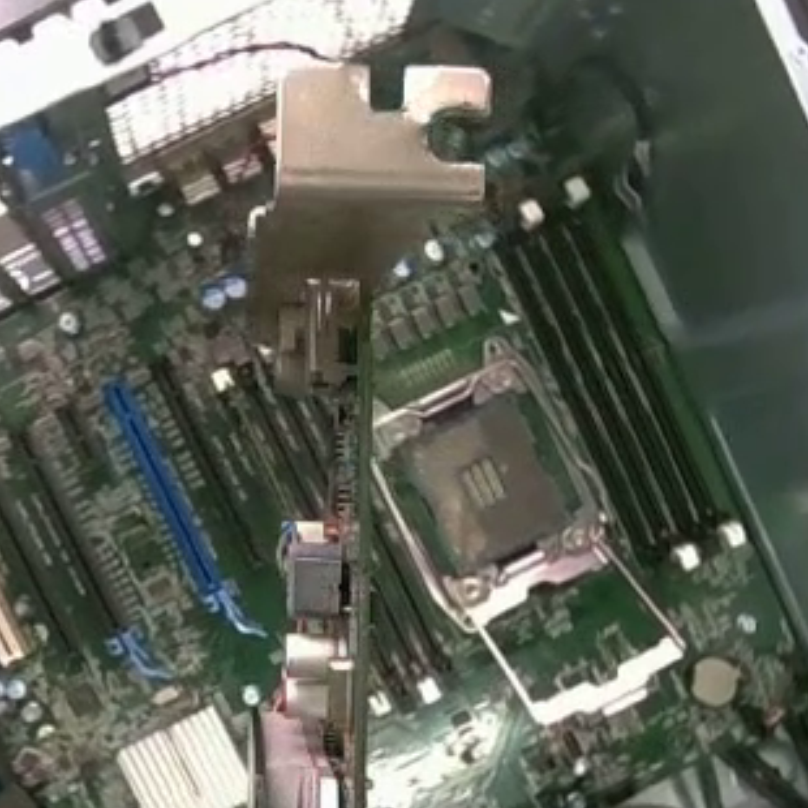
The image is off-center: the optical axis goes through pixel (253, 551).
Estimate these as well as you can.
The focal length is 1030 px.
Query: position of the CPU socket wrt camera, x right, y down, z forward, units millimeters?
Result: (92, -28, 410)
